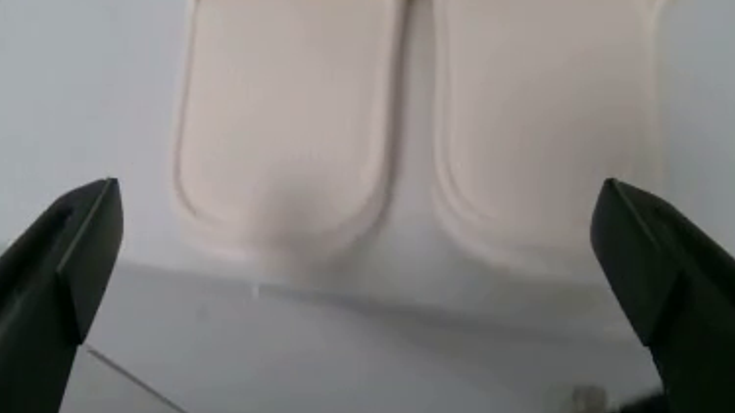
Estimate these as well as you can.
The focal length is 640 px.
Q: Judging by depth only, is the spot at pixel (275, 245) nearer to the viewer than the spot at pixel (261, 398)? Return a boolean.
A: true
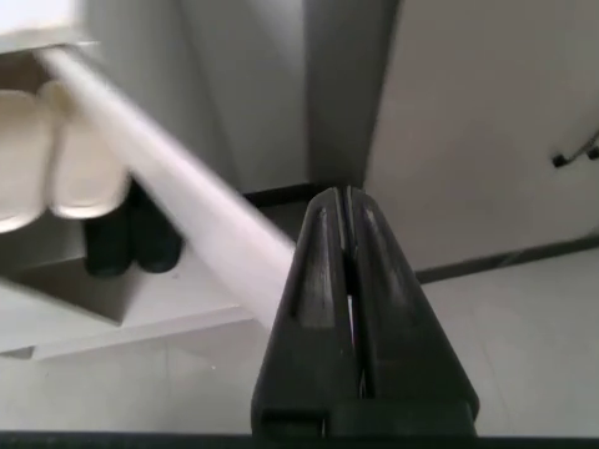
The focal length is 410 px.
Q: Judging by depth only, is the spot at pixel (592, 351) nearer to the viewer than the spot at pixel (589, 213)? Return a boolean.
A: false
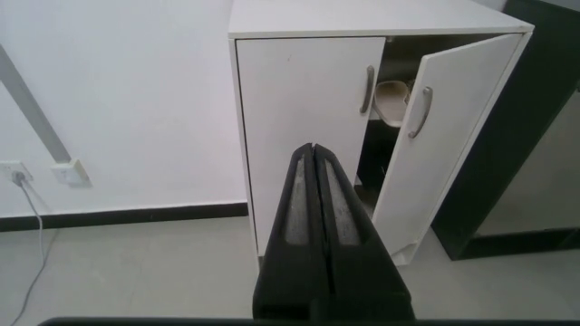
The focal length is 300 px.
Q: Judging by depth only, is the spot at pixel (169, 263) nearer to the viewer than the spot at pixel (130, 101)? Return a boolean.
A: false
